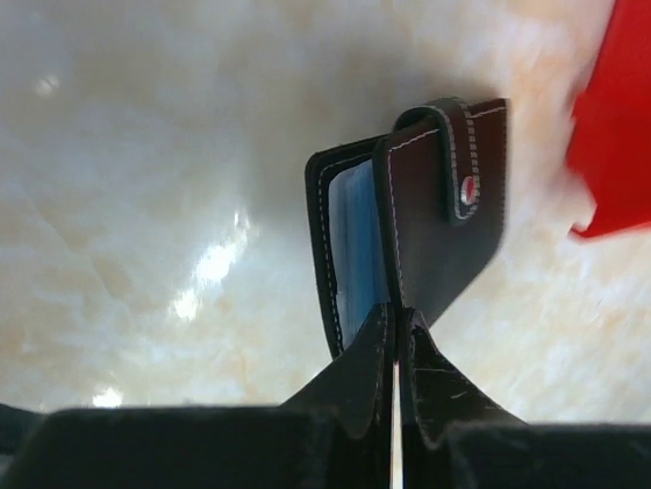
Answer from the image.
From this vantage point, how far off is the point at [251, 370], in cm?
Its depth is about 22.3 cm.
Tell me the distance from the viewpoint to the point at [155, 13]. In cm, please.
Somewhere near 15.0 cm.
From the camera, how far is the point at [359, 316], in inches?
Depth: 5.9 in.
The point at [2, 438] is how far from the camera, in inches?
Approximately 7.9 in.
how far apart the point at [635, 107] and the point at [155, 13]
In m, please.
That's roughly 0.177 m.
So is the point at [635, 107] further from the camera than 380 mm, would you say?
no
